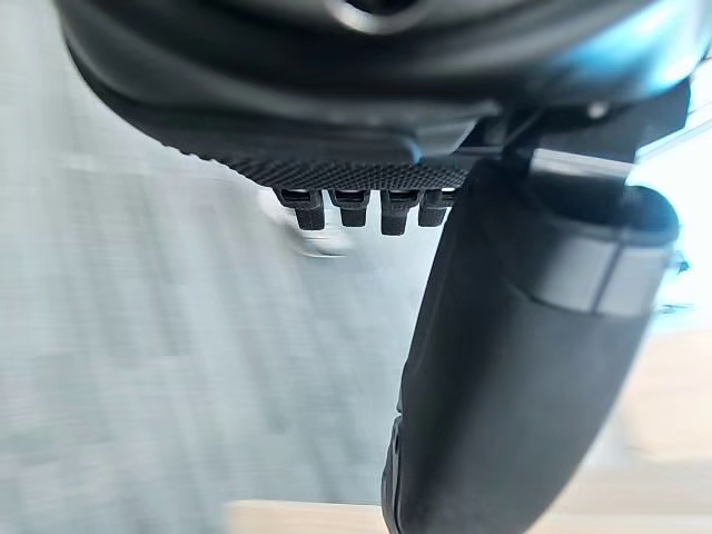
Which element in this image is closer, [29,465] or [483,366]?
[483,366]

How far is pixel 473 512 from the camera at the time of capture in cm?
6.2

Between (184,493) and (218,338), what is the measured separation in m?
0.28

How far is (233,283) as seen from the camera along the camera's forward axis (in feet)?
2.52

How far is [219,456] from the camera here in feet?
2.02

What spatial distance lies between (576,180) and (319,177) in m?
0.05

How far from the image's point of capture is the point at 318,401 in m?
0.81

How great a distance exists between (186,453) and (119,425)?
0.384 feet

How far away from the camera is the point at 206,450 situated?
60.5 centimetres

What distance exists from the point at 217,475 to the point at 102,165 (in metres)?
0.64

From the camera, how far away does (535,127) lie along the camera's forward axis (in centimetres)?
4.9

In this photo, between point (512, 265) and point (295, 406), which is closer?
point (512, 265)

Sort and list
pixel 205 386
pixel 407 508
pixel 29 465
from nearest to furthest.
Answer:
pixel 407 508 → pixel 29 465 → pixel 205 386

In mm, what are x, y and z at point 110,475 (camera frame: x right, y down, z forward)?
(-395, 292, 501)

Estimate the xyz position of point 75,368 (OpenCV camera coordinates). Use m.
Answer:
(-0.465, 0.135, 0.520)

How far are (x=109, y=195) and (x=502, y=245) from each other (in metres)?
0.82

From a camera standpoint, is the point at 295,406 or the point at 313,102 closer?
the point at 313,102

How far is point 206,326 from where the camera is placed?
689 mm

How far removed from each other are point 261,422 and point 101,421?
27.1cm

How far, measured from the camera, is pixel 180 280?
689 mm

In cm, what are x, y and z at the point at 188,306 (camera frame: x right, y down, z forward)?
(-37.1, 4.7, 67.9)

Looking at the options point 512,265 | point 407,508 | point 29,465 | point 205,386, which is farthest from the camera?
point 205,386

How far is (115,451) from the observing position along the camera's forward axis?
0.52 metres
